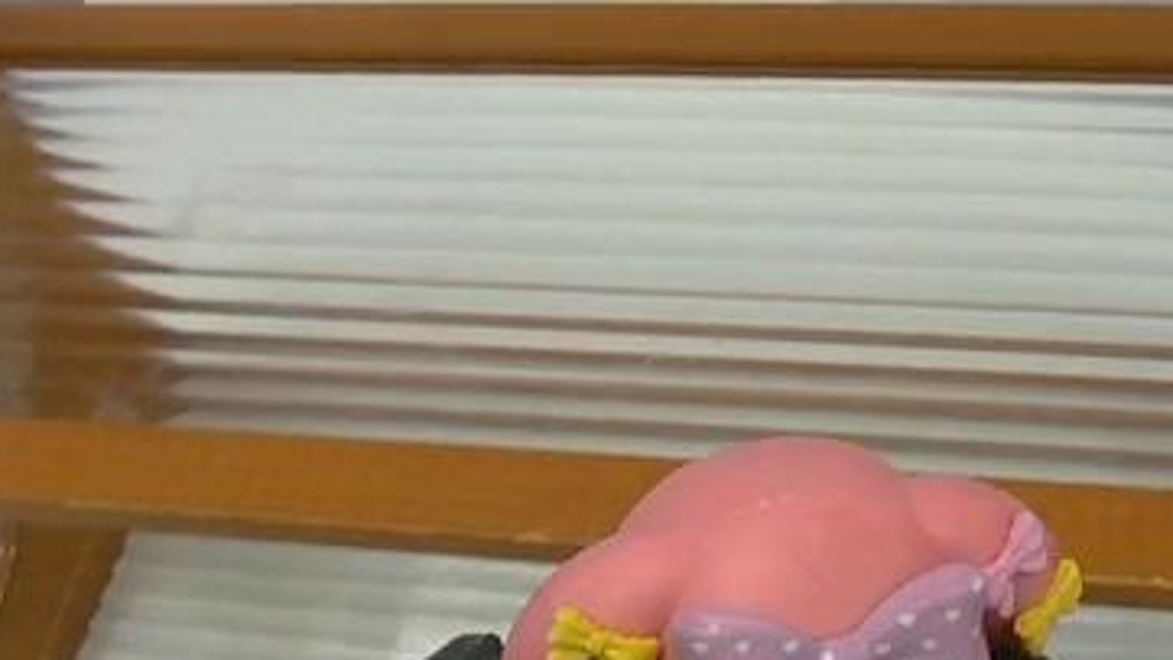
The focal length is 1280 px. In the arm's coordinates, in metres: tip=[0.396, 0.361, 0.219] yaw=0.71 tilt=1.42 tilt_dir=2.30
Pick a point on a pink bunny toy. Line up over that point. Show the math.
Pink bunny toy: pixel (784, 629)
Going straight down, the gripper lands at: (728, 624)
Error right in the picture: about 0.010 m
Error up in the picture: about -0.015 m
Picture right, in the arm's axes = (cos(yaw), sin(yaw)) = (cos(0.71), sin(0.71)) = (0.758, 0.652)
Picture up, in the arm's axes = (-sin(yaw), cos(yaw)) = (-0.652, 0.758)
Move = error right * picture right + error up * picture up = 0.010 * (0.758, 0.652) + (-0.015) * (-0.652, 0.758) = (0.017, -0.005) m
Target = tip + move = (0.396, 0.361) + (0.017, -0.005) = (0.413, 0.356) m
Length of the move = sqrt(0.017^2 + (-0.005)^2) = 0.018 m
Already lined up (within 0.02 m)? 0.018 < 0.02, so yes
